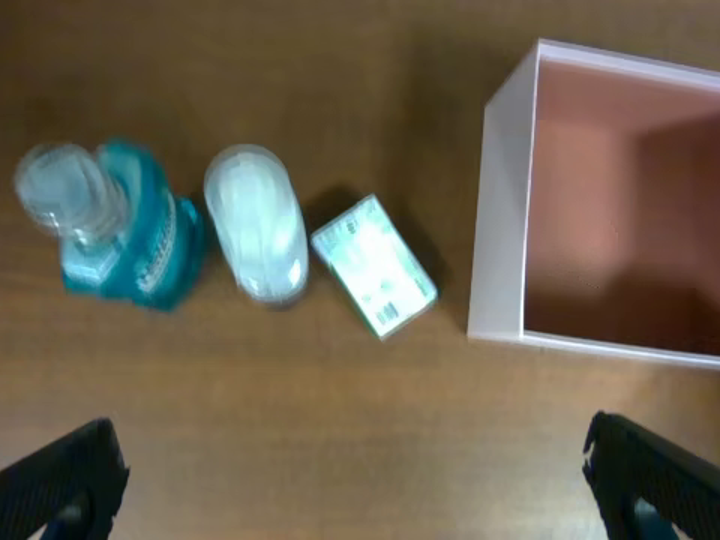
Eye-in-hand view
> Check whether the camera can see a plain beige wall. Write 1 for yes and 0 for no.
0
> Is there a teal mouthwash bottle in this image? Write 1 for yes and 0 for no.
1
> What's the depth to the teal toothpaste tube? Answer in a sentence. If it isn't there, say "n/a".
n/a
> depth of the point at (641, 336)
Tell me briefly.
Close to 38 cm.
